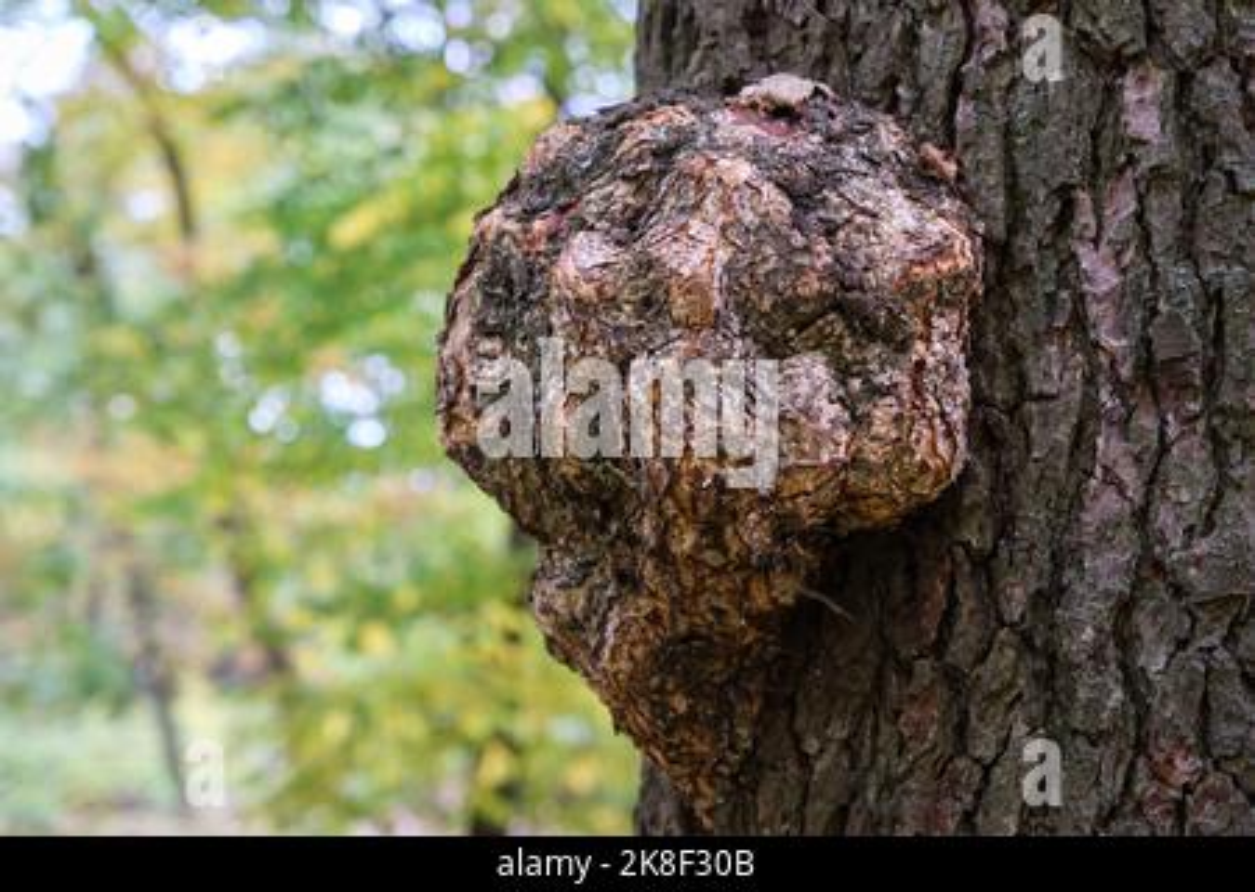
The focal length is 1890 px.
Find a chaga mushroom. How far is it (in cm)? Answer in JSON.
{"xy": [729, 344], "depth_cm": 78.8}
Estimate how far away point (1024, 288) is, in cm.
84.4
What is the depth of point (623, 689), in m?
0.874
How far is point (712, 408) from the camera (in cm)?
77.8
